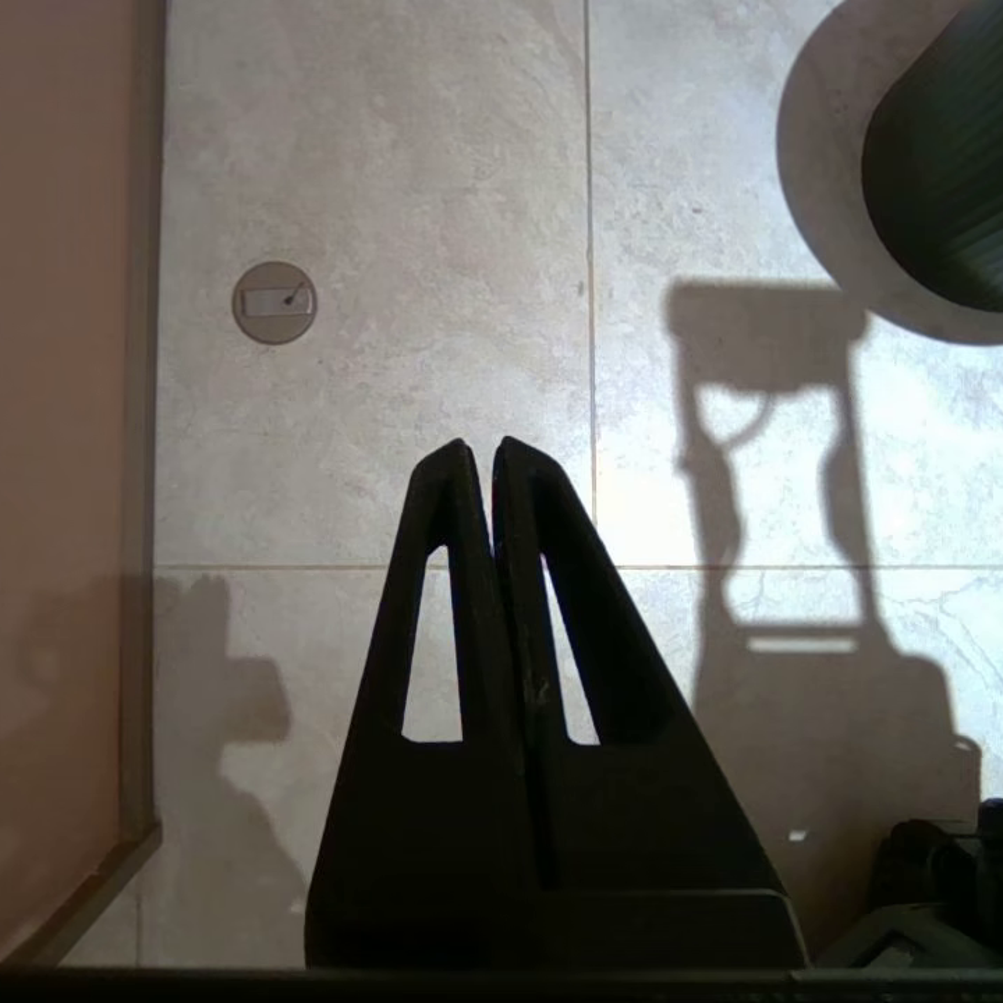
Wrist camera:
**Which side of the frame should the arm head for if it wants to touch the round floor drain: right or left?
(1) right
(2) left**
(2) left

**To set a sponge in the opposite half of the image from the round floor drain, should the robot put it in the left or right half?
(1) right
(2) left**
(1) right

